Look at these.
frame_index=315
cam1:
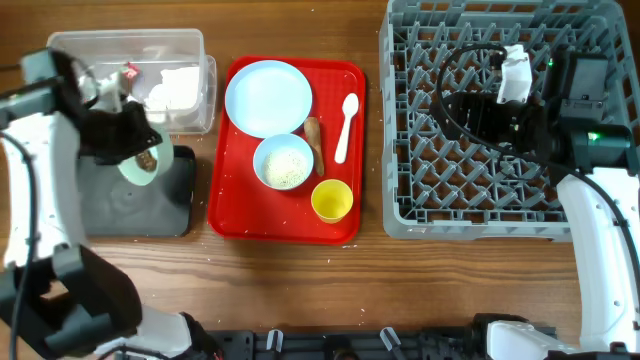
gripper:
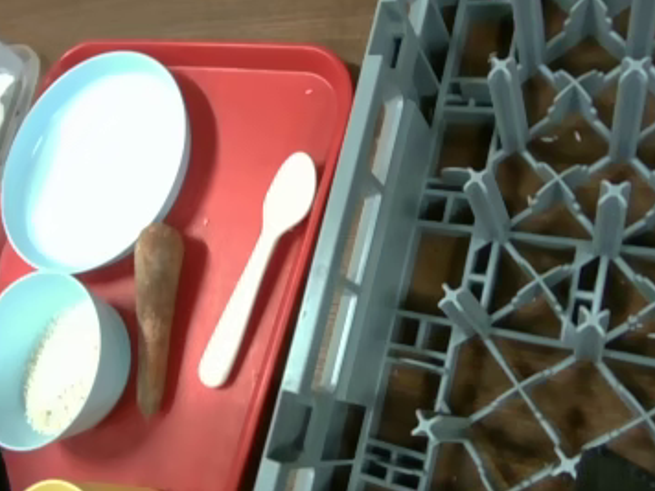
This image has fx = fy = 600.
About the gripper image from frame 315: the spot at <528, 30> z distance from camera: 31.3 centimetres.
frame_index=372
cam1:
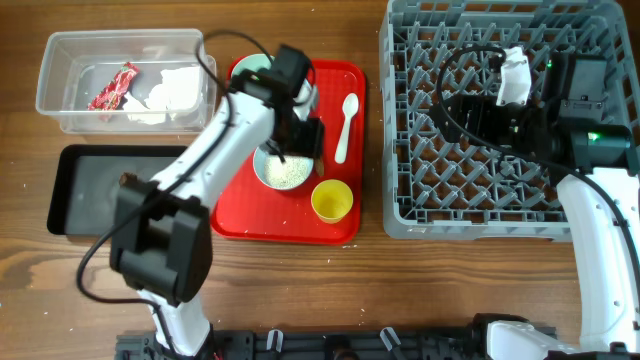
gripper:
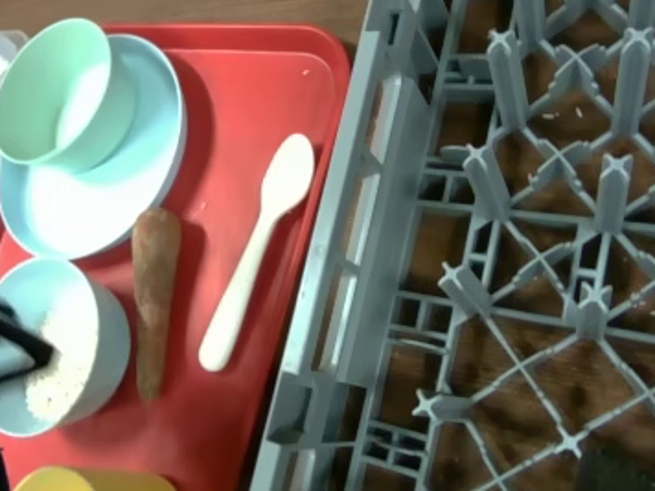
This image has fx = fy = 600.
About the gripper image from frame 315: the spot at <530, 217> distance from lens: 32.2 centimetres.
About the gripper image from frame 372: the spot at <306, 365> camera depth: 25.5 centimetres.
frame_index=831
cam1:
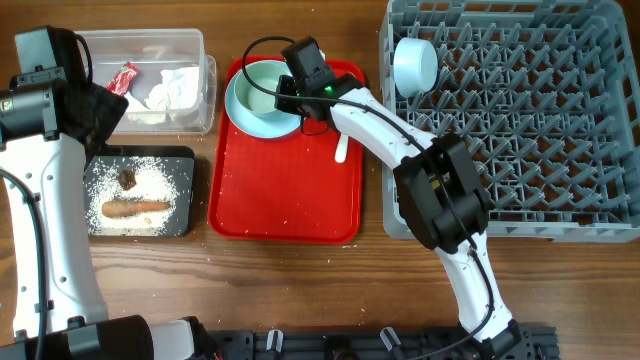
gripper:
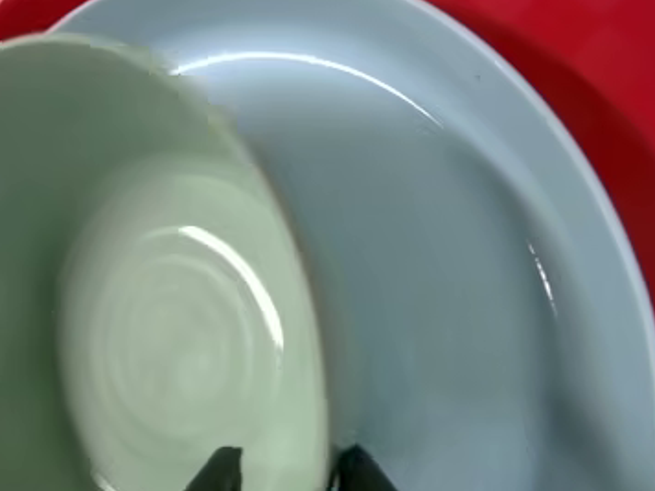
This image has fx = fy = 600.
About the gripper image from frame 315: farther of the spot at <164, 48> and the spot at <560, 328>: The spot at <164, 48>.
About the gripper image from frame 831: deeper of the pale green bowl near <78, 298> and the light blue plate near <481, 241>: The pale green bowl.
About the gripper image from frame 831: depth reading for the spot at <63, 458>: 14.0 centimetres.
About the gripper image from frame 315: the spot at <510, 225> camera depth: 32.1 centimetres.
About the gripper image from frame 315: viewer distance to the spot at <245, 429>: 34.8 centimetres.
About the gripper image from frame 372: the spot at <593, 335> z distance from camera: 27.9 centimetres.
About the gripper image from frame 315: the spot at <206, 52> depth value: 44.5 centimetres.
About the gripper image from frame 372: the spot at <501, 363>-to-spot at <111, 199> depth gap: 13.3 centimetres.
